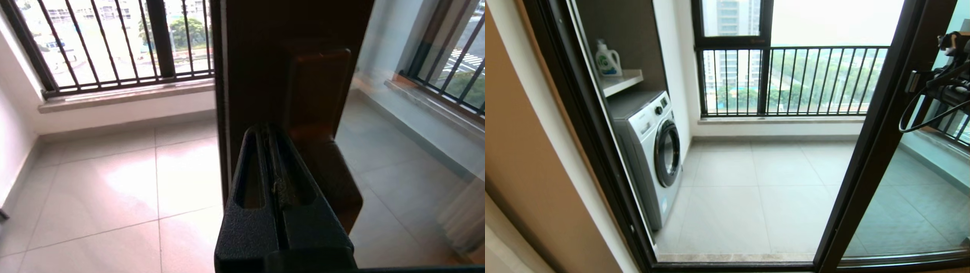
Operator: Guess how far the point at (187, 160) is from the lens.
Robot: 5 ft
Operator: What's the depth to the point at (201, 242)?
Robot: 4 ft
Operator: How much is the distance from the point at (165, 59) to the point at (128, 178)?
Robot: 3 ft
Operator: camera distance: the point at (60, 246) less than the point at (173, 130)? (yes/no)
Robot: Yes
Operator: What distance is there between the point at (173, 130) and the point at (201, 242)?
Robot: 3 ft
Operator: I need the actual distance from the point at (187, 160) to the point at (10, 64), not the on-screen one.
Robot: 4 ft
